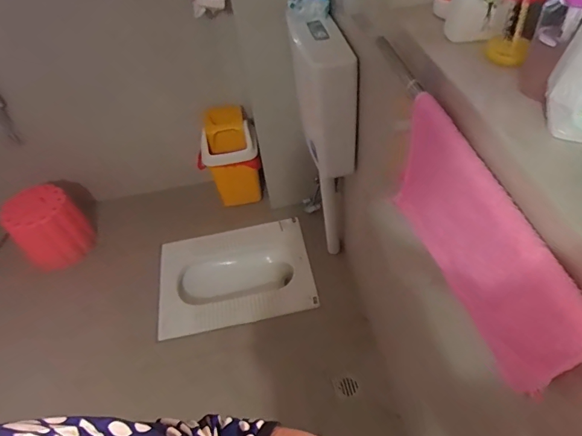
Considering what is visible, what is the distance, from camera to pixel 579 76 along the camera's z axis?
1.214 feet

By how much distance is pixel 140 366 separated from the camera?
4.803 feet

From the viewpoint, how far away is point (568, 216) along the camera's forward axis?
0.413 metres

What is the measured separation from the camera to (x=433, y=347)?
1290 mm

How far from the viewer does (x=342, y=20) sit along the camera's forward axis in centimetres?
105.0

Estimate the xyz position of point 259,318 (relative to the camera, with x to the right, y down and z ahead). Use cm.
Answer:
(-11.1, 35.9, 149.4)

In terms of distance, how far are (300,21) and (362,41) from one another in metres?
0.175

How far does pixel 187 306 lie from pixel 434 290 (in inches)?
34.46

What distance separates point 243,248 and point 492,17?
132.8 cm

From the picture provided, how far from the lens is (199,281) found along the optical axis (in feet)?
5.369

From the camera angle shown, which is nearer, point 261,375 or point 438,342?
point 438,342

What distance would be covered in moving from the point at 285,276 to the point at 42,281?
88.7 cm

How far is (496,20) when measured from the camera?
54.9 centimetres

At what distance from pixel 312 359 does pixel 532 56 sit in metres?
1.155

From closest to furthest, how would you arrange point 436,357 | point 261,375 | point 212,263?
point 436,357 → point 261,375 → point 212,263

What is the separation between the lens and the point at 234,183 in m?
1.714

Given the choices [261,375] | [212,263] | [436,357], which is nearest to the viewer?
[436,357]

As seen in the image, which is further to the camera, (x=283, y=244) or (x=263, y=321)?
(x=283, y=244)

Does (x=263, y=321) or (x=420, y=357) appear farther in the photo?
(x=263, y=321)

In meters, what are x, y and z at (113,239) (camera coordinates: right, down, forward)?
(-0.715, 0.088, 1.703)

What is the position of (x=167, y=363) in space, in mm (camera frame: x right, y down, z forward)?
(-426, 505, 1457)

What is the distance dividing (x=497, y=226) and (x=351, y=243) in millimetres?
1133

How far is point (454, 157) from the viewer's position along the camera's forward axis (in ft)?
1.597
